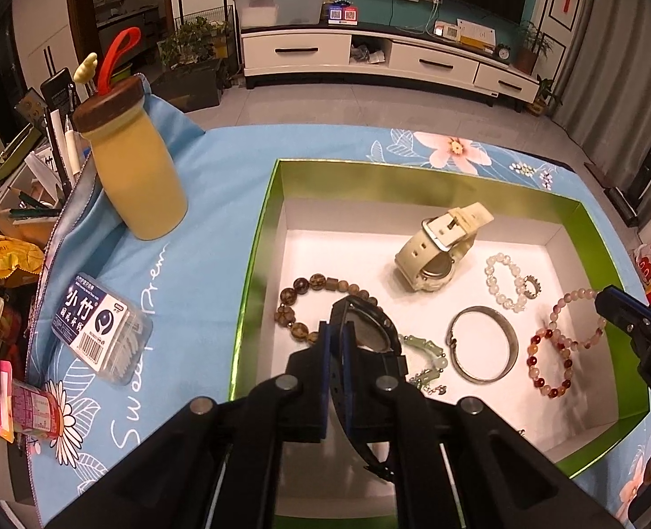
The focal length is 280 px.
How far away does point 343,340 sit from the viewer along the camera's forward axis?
11.0cm

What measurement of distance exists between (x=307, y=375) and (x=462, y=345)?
5.48 inches

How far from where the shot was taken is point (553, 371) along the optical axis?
156mm

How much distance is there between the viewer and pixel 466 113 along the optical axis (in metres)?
1.344

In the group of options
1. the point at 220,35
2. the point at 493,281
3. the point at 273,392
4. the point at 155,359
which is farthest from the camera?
the point at 220,35

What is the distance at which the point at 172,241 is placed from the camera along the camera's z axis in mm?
219

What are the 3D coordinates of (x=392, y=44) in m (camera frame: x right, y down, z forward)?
(0.366, -1.242, 1.147)

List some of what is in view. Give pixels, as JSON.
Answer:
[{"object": "cream watch", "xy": [437, 253]}, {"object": "bangle", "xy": [482, 349]}]

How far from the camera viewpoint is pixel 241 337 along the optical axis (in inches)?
4.15

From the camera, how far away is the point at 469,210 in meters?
0.169

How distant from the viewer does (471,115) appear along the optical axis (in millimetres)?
1341

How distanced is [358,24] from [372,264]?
169.0 centimetres

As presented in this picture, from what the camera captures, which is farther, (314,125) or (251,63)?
(251,63)

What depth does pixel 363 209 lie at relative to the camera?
0.653 ft

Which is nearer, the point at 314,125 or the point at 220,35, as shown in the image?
the point at 314,125

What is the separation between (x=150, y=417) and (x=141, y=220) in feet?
0.532

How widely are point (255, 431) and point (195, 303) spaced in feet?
0.506

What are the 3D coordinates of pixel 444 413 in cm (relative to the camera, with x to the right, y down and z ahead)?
(3.6, 4.6, 6.9)
